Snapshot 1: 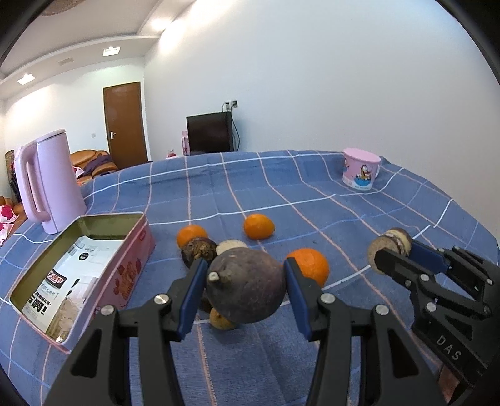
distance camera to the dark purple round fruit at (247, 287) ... 3.7 inches
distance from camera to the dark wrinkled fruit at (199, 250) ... 7.6 inches
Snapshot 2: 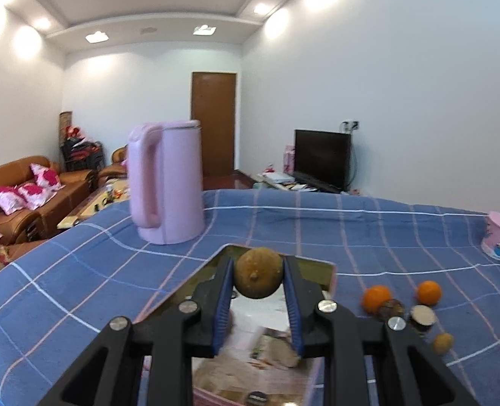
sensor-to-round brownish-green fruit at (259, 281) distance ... 4.1 inches
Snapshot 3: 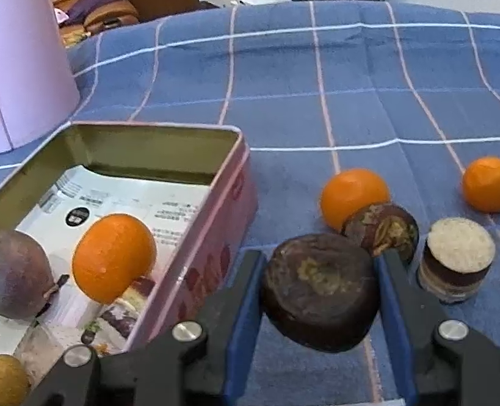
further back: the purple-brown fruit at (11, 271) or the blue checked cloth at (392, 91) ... the blue checked cloth
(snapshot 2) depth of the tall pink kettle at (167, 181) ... 14.5 inches
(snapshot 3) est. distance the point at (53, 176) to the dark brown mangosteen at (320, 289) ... 9.0 inches
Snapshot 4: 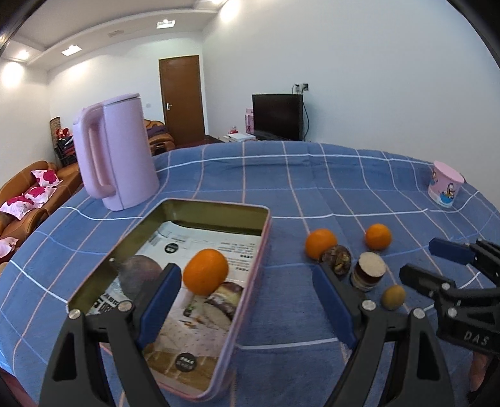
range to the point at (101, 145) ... 10.1 inches
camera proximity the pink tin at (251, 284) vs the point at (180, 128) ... the pink tin at (251, 284)
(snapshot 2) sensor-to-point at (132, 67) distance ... 130.7 inches
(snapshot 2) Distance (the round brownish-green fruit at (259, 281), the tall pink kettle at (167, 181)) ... 12.1 inches
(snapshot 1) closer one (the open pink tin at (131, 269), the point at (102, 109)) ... the open pink tin at (131, 269)
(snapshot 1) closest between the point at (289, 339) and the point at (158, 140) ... the point at (289, 339)
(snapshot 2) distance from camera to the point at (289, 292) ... 3.7 inches
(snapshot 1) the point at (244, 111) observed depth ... 60.4 inches
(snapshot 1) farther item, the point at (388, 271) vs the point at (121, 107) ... the point at (121, 107)
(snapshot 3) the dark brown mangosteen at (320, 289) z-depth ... 4.0 inches
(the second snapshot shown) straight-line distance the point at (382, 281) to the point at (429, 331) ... 4.5 inches
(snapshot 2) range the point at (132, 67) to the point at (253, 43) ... 88.1 inches
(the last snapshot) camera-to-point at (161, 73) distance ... 122.7 inches
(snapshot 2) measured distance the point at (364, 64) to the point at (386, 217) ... 62.1 inches
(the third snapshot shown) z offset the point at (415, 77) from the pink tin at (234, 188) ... 5.6 inches
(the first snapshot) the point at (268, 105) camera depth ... 52.4 inches
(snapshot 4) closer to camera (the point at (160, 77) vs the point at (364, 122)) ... the point at (364, 122)
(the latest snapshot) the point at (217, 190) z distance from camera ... 14.5 inches
